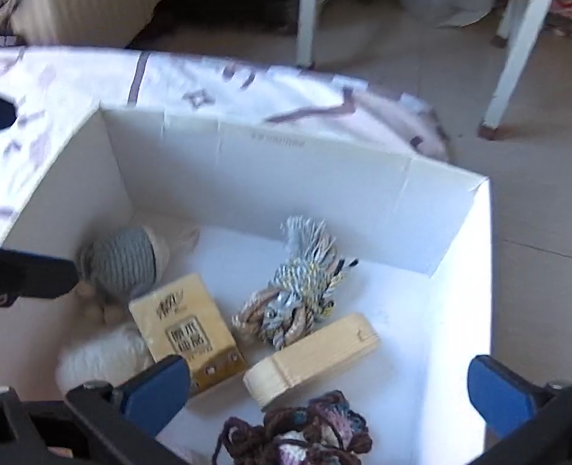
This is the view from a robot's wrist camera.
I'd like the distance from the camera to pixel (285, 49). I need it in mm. Around 806 millimeters.
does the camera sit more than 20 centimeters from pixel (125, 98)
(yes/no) Yes.
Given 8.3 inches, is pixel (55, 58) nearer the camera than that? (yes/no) No.
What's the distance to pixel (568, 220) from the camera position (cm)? I'd estimate 59.4 centimeters.
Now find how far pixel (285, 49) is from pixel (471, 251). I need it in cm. That's roughly 66.7 centimeters.
